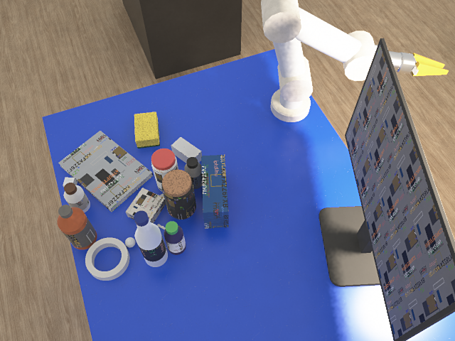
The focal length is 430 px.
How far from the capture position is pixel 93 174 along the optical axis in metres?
1.246

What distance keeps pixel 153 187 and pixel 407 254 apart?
2.310ft

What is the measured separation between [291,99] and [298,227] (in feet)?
1.253

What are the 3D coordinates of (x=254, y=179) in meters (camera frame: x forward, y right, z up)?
(1.255, 0.077, -0.026)

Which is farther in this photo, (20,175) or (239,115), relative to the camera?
(20,175)

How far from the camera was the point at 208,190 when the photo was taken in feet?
3.690

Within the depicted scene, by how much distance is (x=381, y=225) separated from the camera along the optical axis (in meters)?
0.943

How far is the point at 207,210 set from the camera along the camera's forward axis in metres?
1.094

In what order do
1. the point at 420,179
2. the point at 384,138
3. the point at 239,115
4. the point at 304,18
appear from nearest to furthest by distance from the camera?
the point at 420,179 < the point at 384,138 < the point at 304,18 < the point at 239,115

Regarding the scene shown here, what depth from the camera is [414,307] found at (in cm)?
79.7

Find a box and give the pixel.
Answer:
(185,150)

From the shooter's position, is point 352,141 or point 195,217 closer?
point 352,141

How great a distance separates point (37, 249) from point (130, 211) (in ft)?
3.337

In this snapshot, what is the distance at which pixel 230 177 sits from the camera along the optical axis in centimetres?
125.9

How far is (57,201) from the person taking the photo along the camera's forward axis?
2.085 metres

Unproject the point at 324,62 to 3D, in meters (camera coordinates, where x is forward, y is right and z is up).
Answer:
(2.572, 0.575, 0.642)

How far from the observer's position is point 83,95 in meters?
2.445

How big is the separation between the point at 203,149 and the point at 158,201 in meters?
0.227
